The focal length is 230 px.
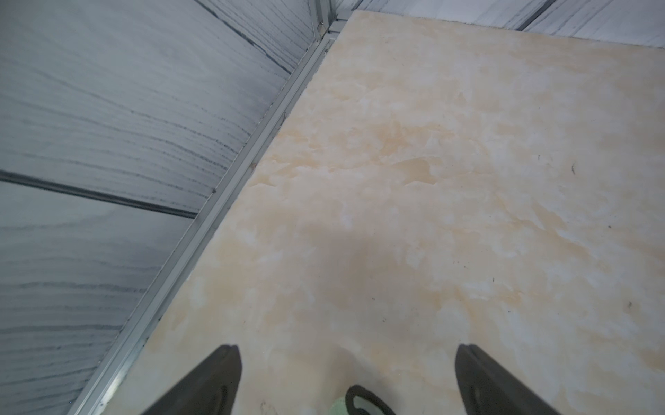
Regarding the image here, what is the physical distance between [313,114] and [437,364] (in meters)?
0.238

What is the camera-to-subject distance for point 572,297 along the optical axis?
0.161m

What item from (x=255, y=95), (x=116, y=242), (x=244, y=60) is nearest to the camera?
(x=116, y=242)

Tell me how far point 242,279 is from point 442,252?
0.160 meters

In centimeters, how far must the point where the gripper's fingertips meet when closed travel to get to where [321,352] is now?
7.8

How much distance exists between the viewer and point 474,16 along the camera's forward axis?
0.293 meters

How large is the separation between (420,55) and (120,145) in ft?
1.059

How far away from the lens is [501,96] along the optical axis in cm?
23.7

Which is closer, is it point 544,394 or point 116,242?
point 544,394

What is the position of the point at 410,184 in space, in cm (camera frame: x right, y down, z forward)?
(6.4, -2.8, 20.7)

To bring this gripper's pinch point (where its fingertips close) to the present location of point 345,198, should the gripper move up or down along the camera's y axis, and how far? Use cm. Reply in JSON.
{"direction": "up", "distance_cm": 6.6}

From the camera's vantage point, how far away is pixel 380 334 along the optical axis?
163 mm

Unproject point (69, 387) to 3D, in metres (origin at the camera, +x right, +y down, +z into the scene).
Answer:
(-0.216, 0.125, 0.185)

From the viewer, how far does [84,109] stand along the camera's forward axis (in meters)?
0.182

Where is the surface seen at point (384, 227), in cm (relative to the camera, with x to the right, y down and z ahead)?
(3.8, 0.7, 19.4)

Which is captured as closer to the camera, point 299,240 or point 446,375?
point 446,375

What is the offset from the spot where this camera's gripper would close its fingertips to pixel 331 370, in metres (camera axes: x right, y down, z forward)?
(-0.006, 0.046, 0.062)

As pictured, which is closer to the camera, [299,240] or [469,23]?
[299,240]

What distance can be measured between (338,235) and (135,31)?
0.757ft

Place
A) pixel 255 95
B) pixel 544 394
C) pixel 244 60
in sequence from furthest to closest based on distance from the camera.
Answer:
pixel 255 95
pixel 244 60
pixel 544 394

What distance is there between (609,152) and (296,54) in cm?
36.8

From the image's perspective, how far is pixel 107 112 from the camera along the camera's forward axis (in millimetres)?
195

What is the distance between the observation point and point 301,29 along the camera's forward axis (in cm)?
33.5

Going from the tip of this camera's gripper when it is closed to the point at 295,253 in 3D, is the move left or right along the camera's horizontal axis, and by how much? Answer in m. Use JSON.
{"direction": "left", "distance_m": 0.036}

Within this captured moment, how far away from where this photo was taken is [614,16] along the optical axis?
241mm

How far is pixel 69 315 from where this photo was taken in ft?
0.623

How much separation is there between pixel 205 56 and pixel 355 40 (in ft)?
0.580
